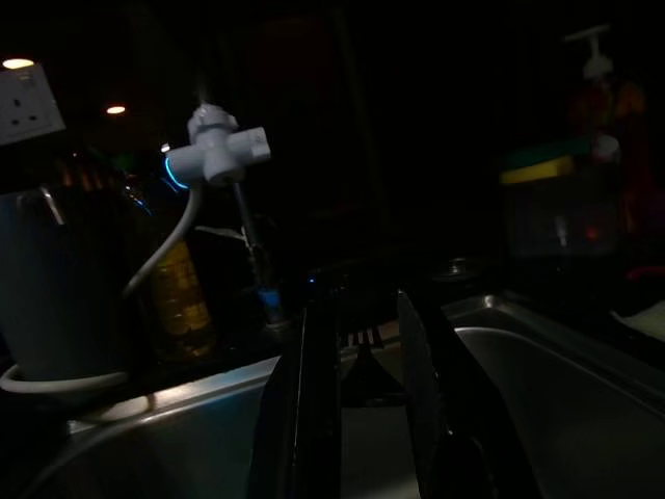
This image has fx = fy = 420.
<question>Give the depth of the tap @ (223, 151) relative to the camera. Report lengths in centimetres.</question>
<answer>about 33.4 centimetres</answer>
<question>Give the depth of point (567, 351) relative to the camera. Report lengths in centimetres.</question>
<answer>about 36.3 centimetres</answer>
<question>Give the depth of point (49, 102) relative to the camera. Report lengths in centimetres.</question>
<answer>about 51.7 centimetres</answer>
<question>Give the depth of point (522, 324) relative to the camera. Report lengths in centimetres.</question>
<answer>about 43.5 centimetres</answer>
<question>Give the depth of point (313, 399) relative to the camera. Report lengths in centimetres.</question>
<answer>about 6.7 centimetres</answer>
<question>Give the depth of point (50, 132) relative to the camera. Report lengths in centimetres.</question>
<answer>about 52.2 centimetres</answer>
